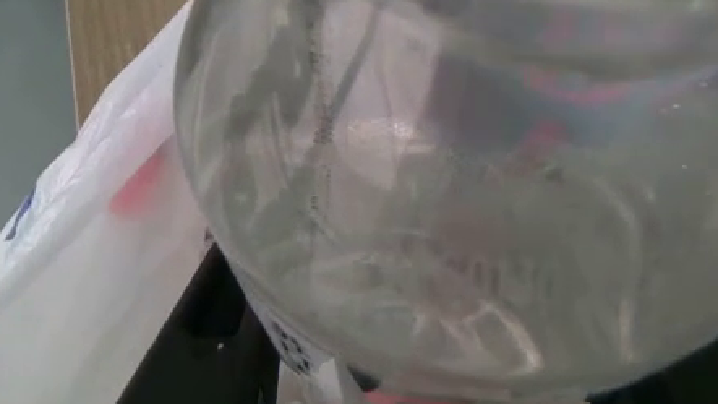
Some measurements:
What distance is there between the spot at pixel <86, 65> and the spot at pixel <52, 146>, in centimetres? Just about 94.4 centimetres.
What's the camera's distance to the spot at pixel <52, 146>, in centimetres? It's 102.2 centimetres away.
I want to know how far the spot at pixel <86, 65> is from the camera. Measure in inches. Roughly 8.3 inches from the viewpoint.
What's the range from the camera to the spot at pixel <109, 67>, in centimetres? Somewhere near 20.9 centimetres.
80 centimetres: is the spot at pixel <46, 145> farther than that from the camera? Yes
